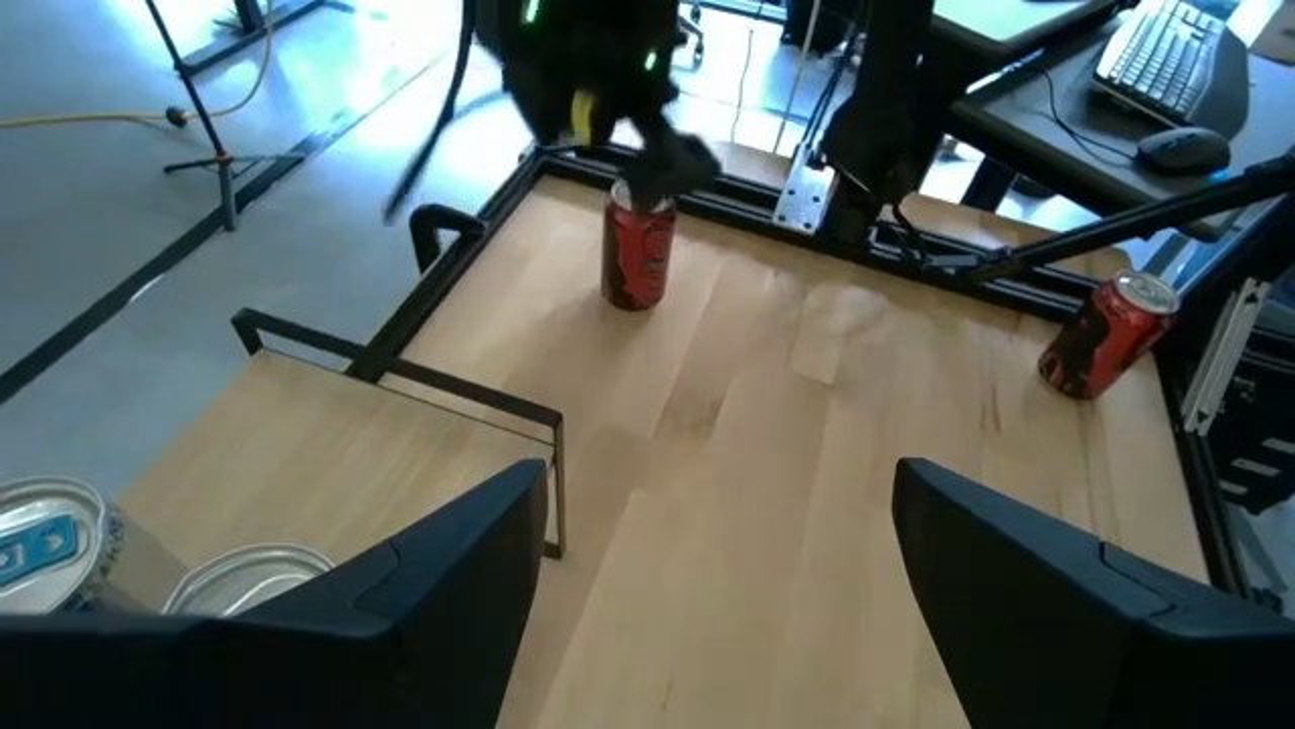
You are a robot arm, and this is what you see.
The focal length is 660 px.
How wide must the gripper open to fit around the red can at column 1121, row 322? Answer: 6.4 centimeters
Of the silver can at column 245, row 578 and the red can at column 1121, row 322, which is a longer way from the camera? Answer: the red can
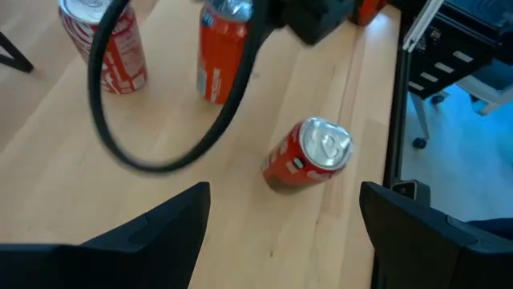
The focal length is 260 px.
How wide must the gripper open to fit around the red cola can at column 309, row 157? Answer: 6.0 centimeters
